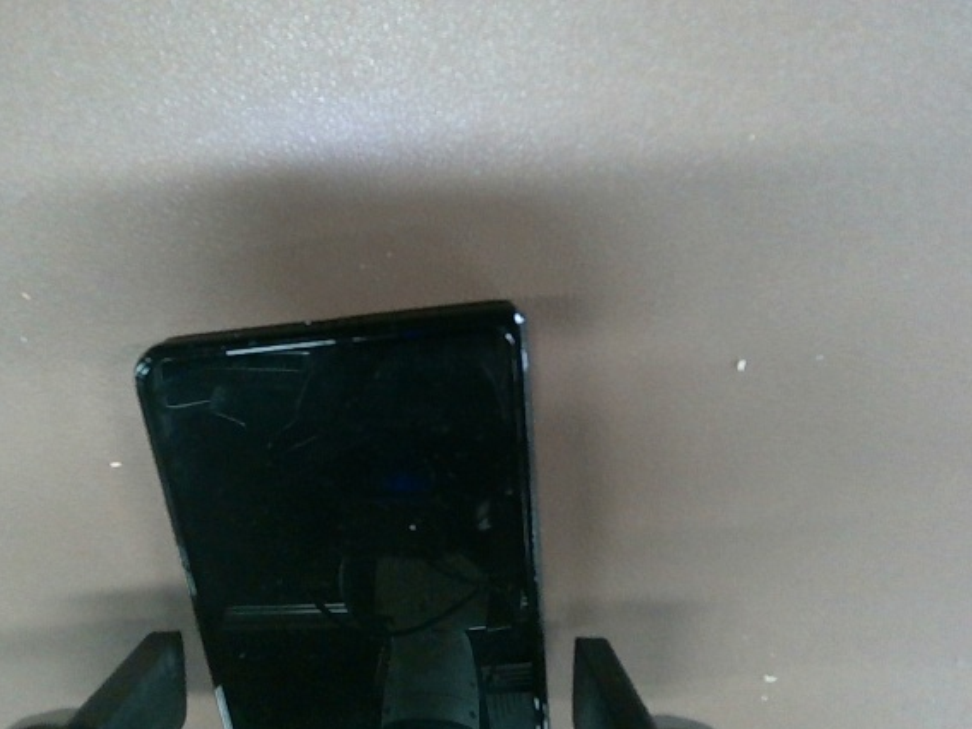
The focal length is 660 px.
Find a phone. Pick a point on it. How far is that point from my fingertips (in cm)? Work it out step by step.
Where the fingertips would meet: pixel (385, 652), depth ≈ 16.4 cm
Phone: pixel (346, 473), depth ≈ 12.1 cm
Ahead = object depth - fingertip depth = 12.1 - 16.4 = -4.3 cm
Right of the fingertips ≈ -0.4 cm
Down from the fingertips ≈ -4.9 cm
Straight-line distance = √(ahead² + right² + down²) = √((-4.3)² + (-0.4)² + (-4.9)²) = 6.5 cm
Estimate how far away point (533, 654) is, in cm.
13.3
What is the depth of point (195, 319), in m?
0.12
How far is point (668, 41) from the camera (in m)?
0.11
